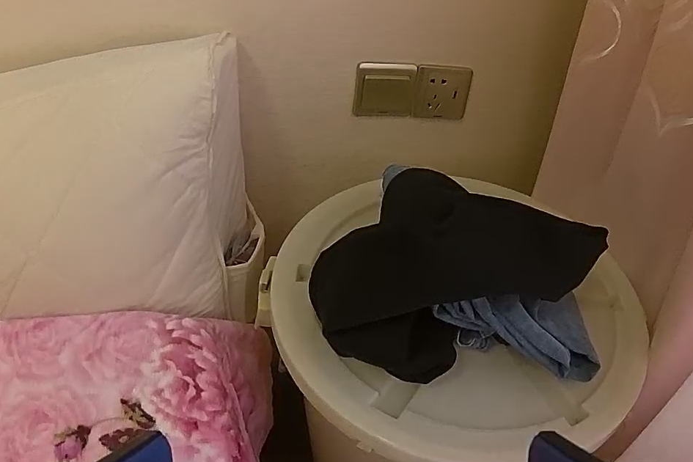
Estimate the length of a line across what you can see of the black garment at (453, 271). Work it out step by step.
Physical size ≈ 21.1 cm
Edges: (417, 381), (480, 195)
Size in the image = √((480 − 417)² + (381 − 195)²) = 196 px
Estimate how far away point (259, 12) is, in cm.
64.7
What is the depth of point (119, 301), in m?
0.620
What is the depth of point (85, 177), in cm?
54.8
